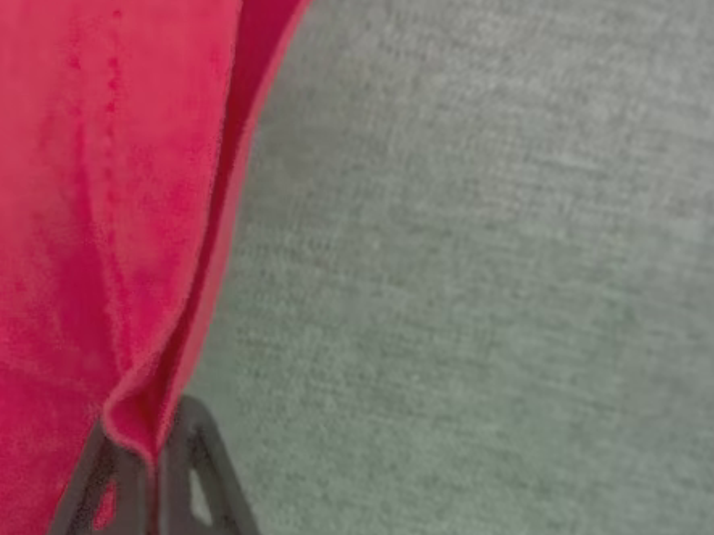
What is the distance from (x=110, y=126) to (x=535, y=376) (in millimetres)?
76

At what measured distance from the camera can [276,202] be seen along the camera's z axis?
128 millimetres

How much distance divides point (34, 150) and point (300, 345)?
5.2 centimetres

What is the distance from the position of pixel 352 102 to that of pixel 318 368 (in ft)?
0.138

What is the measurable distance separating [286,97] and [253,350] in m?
0.040

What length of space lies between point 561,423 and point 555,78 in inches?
2.09

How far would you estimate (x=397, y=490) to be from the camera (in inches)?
5.32

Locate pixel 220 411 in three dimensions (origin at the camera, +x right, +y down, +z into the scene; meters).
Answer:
(-0.022, 0.024, 0.129)

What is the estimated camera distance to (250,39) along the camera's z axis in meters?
0.117

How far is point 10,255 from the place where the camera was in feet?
0.366

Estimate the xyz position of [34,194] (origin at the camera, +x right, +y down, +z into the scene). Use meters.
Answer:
(-0.046, -0.011, 0.110)

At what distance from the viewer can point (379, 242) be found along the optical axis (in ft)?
0.428

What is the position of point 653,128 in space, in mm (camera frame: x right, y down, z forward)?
(42, -21, 135)

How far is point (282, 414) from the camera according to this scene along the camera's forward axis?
131 mm

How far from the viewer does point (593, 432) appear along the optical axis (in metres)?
0.138

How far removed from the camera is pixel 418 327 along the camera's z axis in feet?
0.436

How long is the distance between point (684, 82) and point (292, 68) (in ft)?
0.188

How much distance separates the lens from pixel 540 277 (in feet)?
0.442
